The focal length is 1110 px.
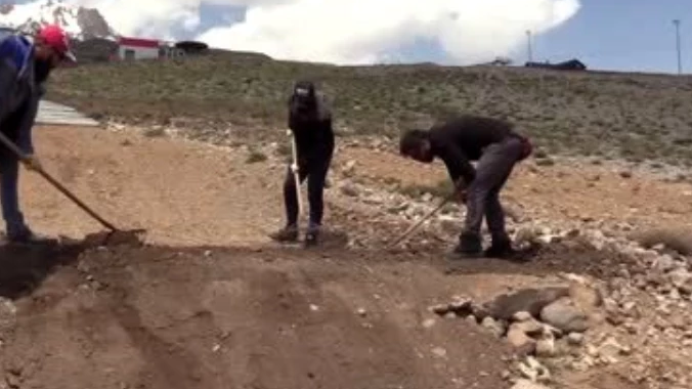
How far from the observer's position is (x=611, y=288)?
33.0 ft

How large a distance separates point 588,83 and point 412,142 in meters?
38.4

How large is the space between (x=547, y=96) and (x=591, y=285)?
33735mm

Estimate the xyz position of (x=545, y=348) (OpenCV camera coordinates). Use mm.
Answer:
(1522, 1179, 8761)

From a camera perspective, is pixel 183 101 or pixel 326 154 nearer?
pixel 326 154

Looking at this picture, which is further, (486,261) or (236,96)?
(236,96)

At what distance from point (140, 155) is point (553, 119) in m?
22.3

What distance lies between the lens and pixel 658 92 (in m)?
46.4

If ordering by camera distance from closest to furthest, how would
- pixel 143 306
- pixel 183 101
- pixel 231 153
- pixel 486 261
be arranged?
1. pixel 143 306
2. pixel 486 261
3. pixel 231 153
4. pixel 183 101

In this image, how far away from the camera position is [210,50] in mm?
73251

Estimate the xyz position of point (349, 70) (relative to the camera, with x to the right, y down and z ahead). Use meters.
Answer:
(0.16, -5.55, 49.52)

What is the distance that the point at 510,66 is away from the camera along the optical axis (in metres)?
56.8

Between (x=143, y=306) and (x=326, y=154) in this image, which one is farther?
(x=326, y=154)

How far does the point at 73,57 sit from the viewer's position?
29.8ft

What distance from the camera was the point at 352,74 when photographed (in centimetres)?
4714

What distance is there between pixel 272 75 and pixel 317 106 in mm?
33686

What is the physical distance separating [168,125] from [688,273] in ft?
37.6

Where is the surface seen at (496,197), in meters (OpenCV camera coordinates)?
(1.43, 0.02, 10.75)

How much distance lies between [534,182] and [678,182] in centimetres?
381

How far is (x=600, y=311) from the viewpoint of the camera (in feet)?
30.7

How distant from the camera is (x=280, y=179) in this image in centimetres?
1489

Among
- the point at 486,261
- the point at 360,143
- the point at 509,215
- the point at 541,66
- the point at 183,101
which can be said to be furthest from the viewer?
the point at 541,66

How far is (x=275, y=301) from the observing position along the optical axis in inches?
340
